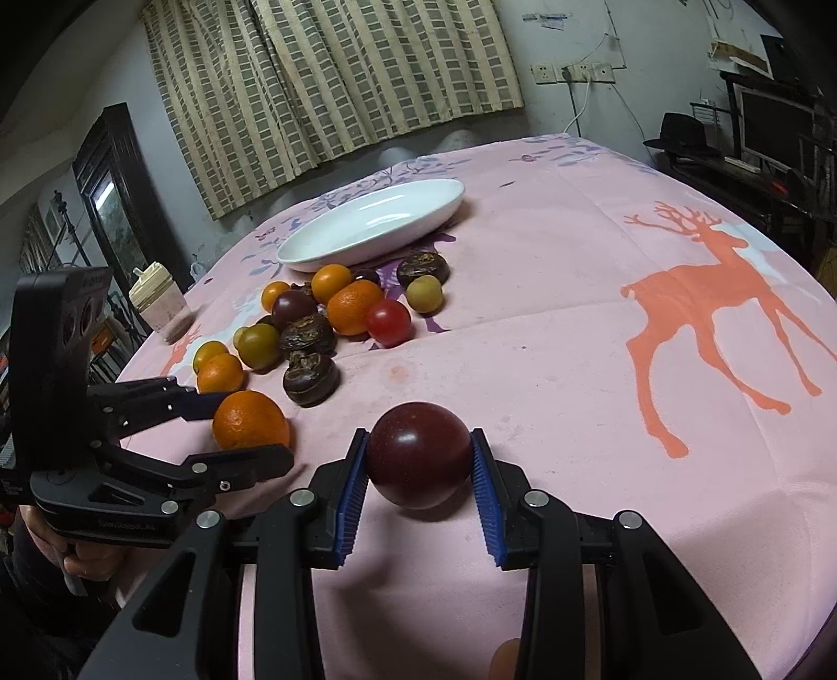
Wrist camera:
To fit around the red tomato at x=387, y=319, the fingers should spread 2.8 centimeters.
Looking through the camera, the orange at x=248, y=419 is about 14.3 centimeters away.
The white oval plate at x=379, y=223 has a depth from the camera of 42.5 centimeters.
